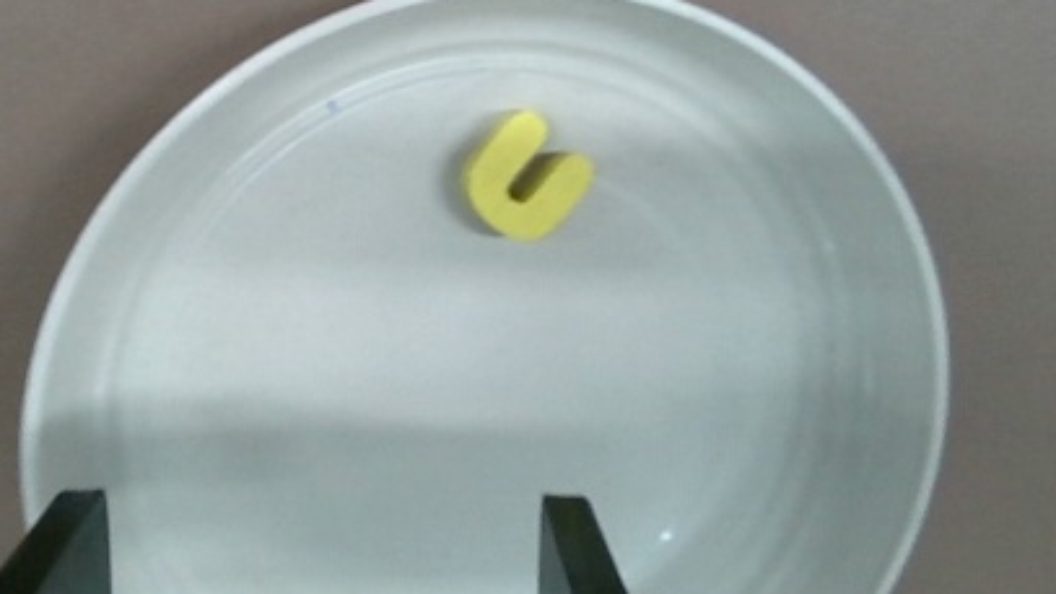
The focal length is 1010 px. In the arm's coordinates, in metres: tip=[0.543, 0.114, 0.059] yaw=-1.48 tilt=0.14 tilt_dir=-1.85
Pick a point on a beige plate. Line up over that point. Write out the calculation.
Beige plate: at (208, 590)
Going straight down, the gripper lands at: (308, 397)
Gap right in the picture ~ -0.023 m
Gap up in the picture ~ -0.044 m
Picture right, in the arm's axes = (cos(yaw), sin(yaw)) = (cos(-1.48), sin(-1.48)) = (0.091, -0.996)
Picture up, in the arm's axes = (-sin(yaw), cos(yaw)) = (0.996, 0.091)
Move = gap right * picture right + gap up * picture up = -0.023 * (0.091, -0.996) + (-0.044) * (0.996, 0.091) = (-0.046, 0.019) m
Target = tip + move = (0.543, 0.114) + (-0.046, 0.019) = (0.497, 0.133) m
Length of the move = sqrt((-0.046)**2 + 0.019**2) = 0.050 m
Already lined up (within 0.02 m)? 0.050 >= 0.02, so no
